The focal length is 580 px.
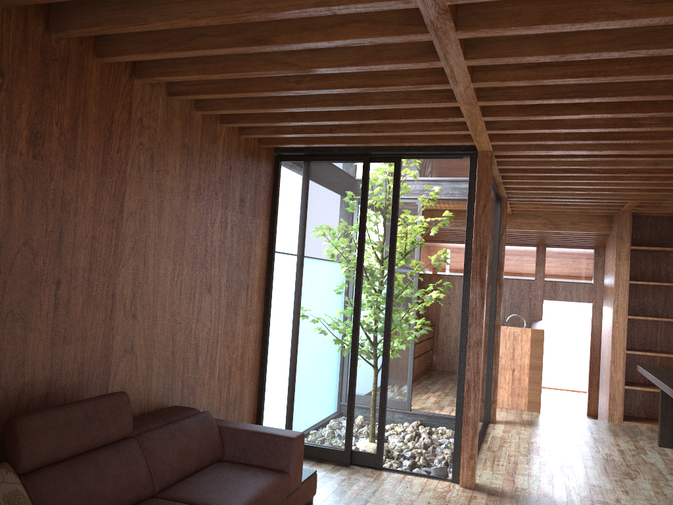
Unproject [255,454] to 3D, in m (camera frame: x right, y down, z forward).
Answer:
(-0.50, 1.09, 3.20)

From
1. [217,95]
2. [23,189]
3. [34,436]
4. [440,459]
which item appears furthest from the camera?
[440,459]

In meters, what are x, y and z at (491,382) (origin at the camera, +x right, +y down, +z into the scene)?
(1.47, 1.28, 5.89)

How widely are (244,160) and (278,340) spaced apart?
139cm

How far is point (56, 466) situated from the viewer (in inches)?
88.6

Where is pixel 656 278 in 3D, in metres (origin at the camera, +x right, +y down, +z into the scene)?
(3.53, 0.26, 6.61)

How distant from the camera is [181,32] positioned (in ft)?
8.41

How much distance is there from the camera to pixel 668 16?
1.96 meters

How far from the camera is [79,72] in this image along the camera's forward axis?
8.57 feet

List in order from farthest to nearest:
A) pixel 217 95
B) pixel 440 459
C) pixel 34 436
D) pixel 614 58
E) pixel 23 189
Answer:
pixel 440 459
pixel 217 95
pixel 614 58
pixel 23 189
pixel 34 436

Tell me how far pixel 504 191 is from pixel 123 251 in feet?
12.5

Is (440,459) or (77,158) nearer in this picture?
(77,158)

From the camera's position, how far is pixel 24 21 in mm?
2326

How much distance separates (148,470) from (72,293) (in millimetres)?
876

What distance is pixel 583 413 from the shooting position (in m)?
8.83

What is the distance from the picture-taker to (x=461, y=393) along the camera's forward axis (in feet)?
13.2

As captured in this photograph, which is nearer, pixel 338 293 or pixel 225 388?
pixel 225 388

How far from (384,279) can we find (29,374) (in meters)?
2.46

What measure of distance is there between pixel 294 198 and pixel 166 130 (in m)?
1.42

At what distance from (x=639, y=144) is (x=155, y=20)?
3003 mm

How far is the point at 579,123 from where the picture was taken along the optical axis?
3349 millimetres

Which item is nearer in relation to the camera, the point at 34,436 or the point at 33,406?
the point at 34,436

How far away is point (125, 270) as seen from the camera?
2970mm
